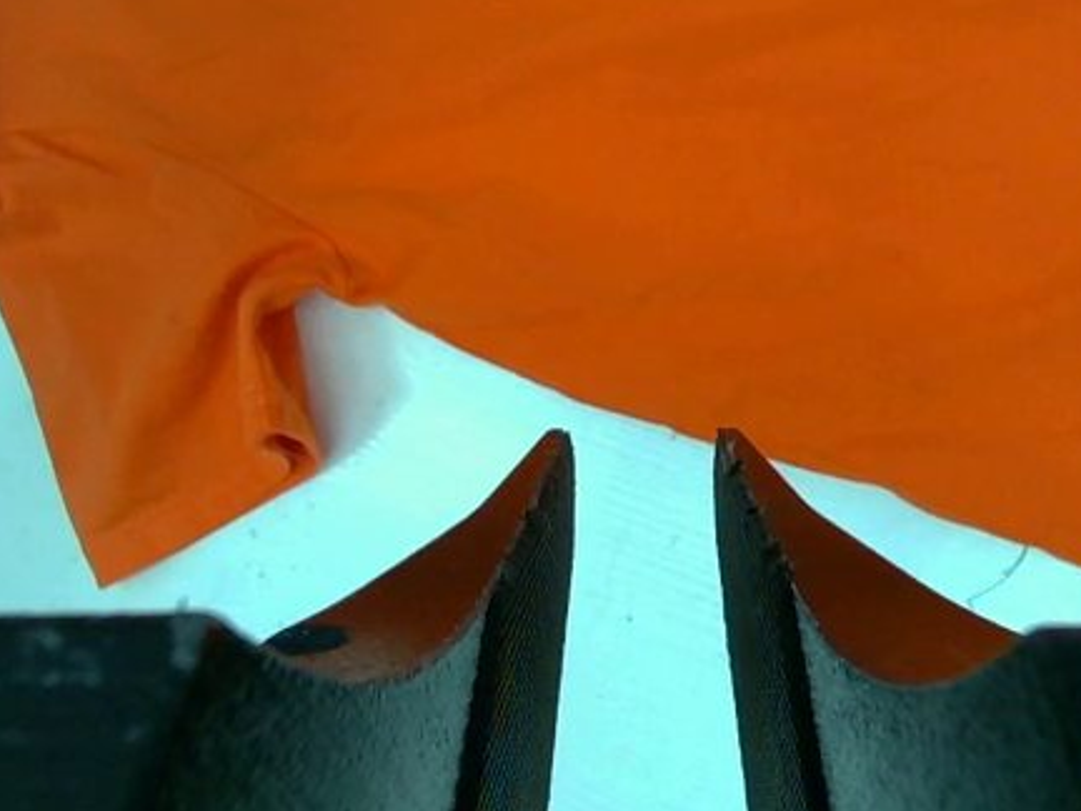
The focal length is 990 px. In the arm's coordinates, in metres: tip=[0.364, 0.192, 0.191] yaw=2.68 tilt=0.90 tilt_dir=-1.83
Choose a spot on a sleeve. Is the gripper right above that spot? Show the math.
Sleeve: pixel (148, 279)
Going straight down, the gripper lands at: (785, 367)
Gap right in the image ~ -0.239 m
Gap up in the image ~ 0.031 m
Image right, in the arm's axes = (cos(yaw), sin(yaw)) = (cos(2.68), sin(2.68)) = (-0.895, 0.445)
Image up, in the arm's axes = (-sin(yaw), cos(yaw)) = (-0.445, -0.895)
Move = gap right * image right + gap up * image up = -0.239 * (-0.895, 0.445) + 0.031 * (-0.445, -0.895) = (0.200, -0.134) m
Goal = tip + move = (0.364, 0.192) + (0.200, -0.134) = (0.564, 0.058) m
Distance to move = sqrt(0.200**2 + (-0.134)**2) = 0.241 m
Lined up (within 0.02 m)? 0.241 >= 0.02, so no
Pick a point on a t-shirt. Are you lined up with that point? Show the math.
T-shirt: pixel (912, 91)
Going straight down, the gripper lands at: (785, 367)
Gap right in the image ~ 0.040 m
Gap up in the image ~ 0.088 m
Image right, in the arm's axes = (cos(yaw), sin(yaw)) = (cos(2.68), sin(2.68)) = (-0.895, 0.445)
Image up, in the arm's axes = (-sin(yaw), cos(yaw)) = (-0.445, -0.895)
Move = gap right * image right + gap up * image up = 0.040 * (-0.895, 0.445) + 0.088 * (-0.445, -0.895) = (-0.075, -0.061) m
Goal = tip + move = (0.364, 0.192) + (-0.075, -0.061) = (0.289, 0.131) m
Distance to move = sqrt((-0.075)**2 + (-0.061)**2) = 0.097 m
Lined up (within 0.02 m)? 0.097 >= 0.02, so no
